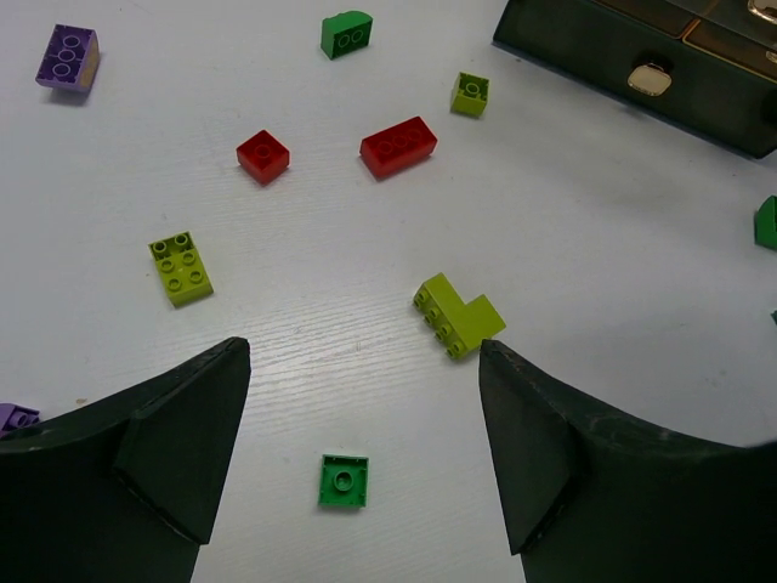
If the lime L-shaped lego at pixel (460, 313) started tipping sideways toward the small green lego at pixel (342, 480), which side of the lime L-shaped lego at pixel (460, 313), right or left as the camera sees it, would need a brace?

left

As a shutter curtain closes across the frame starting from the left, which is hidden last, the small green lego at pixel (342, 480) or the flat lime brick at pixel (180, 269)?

the small green lego

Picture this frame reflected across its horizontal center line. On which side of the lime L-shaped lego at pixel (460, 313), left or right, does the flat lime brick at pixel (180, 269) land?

left

